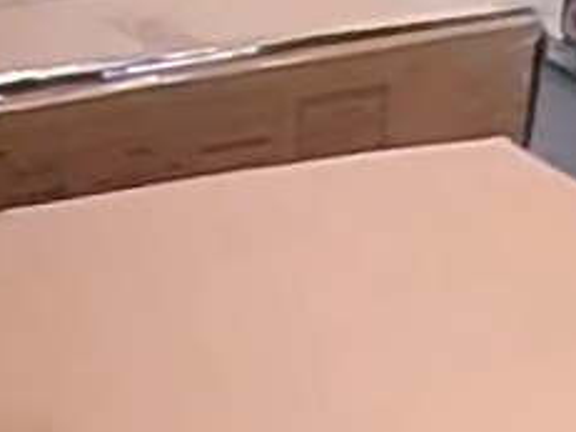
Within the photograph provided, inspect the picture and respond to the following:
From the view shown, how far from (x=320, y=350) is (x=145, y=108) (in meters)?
0.30

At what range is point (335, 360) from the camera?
1149 millimetres

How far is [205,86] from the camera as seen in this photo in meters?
1.31

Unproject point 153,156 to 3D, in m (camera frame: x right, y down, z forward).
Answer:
(-0.121, -0.054, 1.310)

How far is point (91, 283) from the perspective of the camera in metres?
1.05

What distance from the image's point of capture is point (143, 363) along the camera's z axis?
109.2 centimetres

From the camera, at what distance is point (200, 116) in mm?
1323

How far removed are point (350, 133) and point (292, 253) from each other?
0.23 metres

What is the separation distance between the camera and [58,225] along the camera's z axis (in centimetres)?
103.0

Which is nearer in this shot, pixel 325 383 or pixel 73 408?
pixel 73 408

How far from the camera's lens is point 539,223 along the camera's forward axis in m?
1.16

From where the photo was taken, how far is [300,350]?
1.15m

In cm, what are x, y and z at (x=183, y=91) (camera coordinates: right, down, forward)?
(-9.4, -11.1, 131.0)

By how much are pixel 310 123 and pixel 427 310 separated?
0.27 metres

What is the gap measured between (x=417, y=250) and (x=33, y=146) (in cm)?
33.9

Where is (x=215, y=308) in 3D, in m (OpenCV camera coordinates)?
(-0.055, 0.070, 1.118)

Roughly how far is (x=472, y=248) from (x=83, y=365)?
0.32 meters

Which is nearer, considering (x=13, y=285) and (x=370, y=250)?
(x=13, y=285)

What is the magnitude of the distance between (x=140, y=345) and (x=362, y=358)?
0.18 meters

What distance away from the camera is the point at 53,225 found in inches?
40.74

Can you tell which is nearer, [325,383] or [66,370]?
[66,370]
